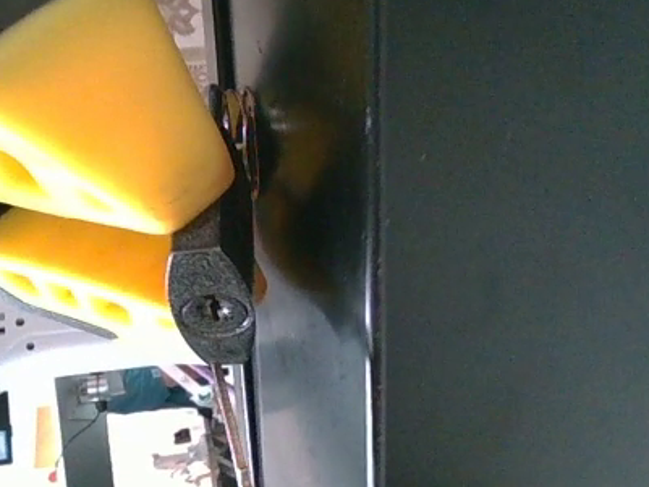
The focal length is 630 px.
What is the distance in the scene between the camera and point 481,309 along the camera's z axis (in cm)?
10.0

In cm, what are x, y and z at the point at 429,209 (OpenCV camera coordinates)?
(1.5, -0.5, 9.2)

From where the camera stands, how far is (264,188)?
0.129m

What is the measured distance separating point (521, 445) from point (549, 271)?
0.106 ft

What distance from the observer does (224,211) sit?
92 mm

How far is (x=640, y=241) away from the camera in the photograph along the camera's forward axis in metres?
0.105

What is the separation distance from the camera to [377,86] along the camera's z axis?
0.084 metres

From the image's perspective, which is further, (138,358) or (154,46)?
(138,358)

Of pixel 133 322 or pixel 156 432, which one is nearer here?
pixel 133 322

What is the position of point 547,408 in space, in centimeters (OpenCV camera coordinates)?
(3.8, 2.8, 11.0)

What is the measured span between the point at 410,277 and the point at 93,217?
4.8cm

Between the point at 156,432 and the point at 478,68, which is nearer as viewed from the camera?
the point at 478,68

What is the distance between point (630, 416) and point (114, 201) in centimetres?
9.8

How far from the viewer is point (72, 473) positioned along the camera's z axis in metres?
1.030

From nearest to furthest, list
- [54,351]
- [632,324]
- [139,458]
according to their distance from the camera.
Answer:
[632,324], [54,351], [139,458]

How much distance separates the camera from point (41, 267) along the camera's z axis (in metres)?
0.124

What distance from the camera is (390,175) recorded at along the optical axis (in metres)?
0.089

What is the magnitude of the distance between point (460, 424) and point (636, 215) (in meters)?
0.043

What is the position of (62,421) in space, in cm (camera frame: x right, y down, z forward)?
(-45.6, 30.9, 103.7)

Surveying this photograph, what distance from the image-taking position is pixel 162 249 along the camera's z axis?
0.124 meters

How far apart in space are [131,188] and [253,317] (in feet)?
0.091

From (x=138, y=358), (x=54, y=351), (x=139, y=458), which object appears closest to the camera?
(x=54, y=351)

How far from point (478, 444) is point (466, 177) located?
0.152 feet
